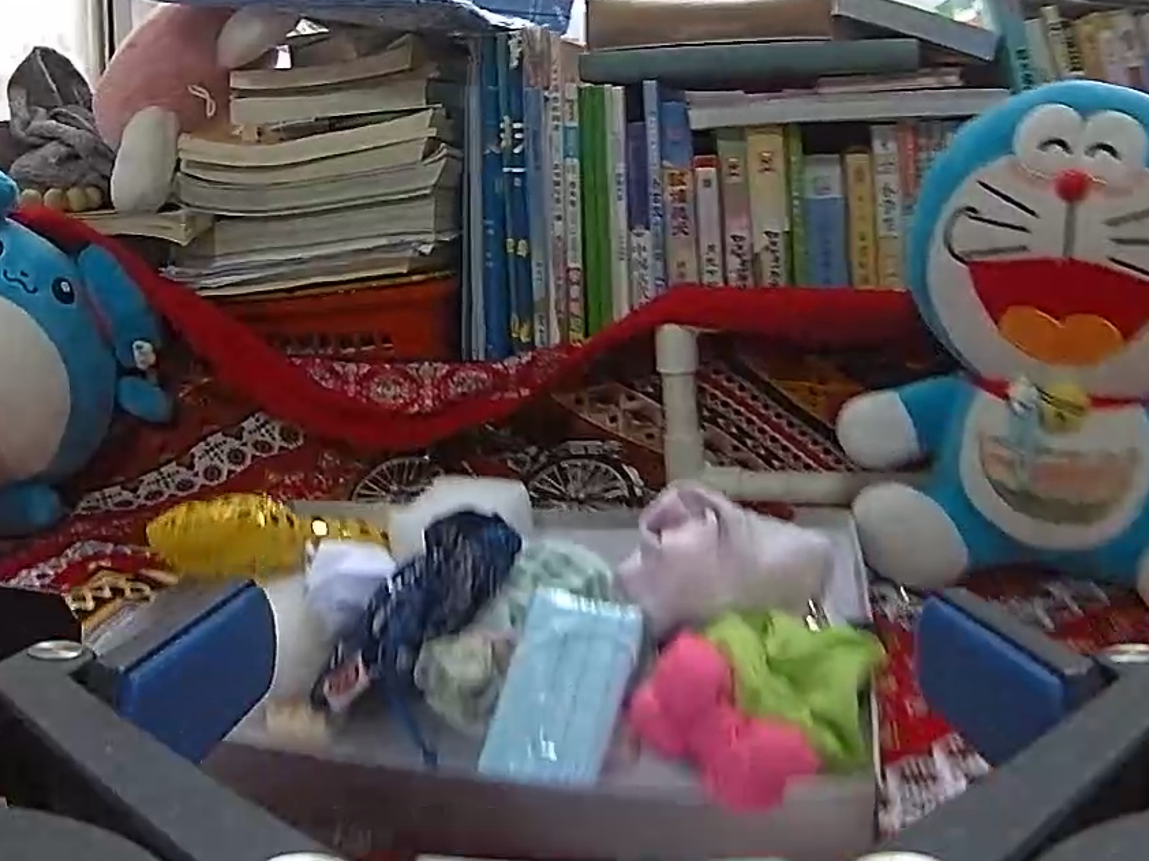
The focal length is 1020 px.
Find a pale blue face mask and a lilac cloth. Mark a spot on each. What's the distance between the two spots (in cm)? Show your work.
Pale blue face mask: at (557, 684), depth ≈ 33.1 cm
Lilac cloth: at (728, 547), depth ≈ 35.3 cm
Gap in the image plane ≈ 7.3 cm
Depth gap = 35.3 - 33.1 = 2.2 cm
Straight-line distance = √(gap in the image plane² + depth gap²) = √(7.3² + 2.2²) = 7.6 cm
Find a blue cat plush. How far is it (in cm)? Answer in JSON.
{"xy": [1069, 349], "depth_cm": 42.0}
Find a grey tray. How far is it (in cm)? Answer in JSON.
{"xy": [564, 793], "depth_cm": 28.0}
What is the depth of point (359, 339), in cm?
64.9
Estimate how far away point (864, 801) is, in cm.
26.8
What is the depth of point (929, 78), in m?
0.60
